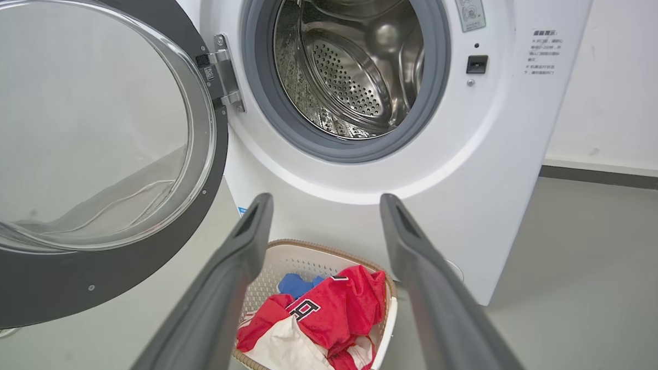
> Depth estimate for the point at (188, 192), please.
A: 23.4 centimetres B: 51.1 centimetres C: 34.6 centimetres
B
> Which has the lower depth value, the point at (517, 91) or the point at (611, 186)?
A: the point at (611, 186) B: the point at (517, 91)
B
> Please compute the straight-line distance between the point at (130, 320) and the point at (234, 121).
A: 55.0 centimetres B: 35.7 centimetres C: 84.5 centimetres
A
